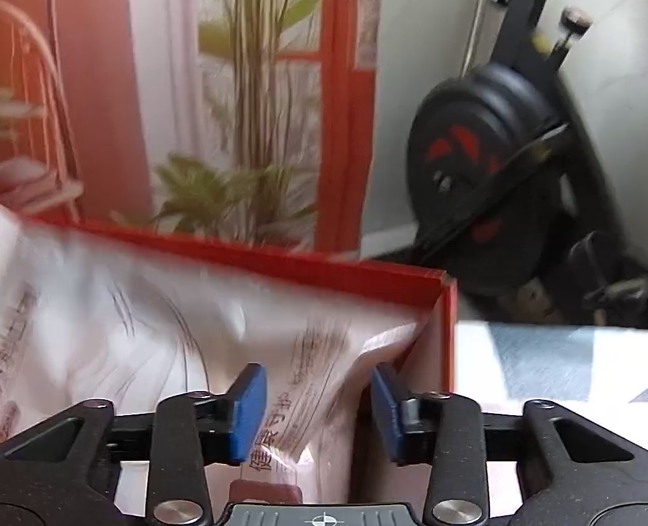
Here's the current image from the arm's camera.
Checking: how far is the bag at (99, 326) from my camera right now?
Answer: About 0.247 meters
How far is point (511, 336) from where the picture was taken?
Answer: About 0.388 meters
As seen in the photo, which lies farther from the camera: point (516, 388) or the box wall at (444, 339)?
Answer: Point (516, 388)
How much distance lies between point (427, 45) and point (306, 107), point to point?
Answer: About 0.559 meters
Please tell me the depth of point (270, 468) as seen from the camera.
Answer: About 0.180 meters
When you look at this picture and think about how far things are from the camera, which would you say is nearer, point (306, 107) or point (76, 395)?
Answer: Point (76, 395)
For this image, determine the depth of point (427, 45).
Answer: About 1.100 meters
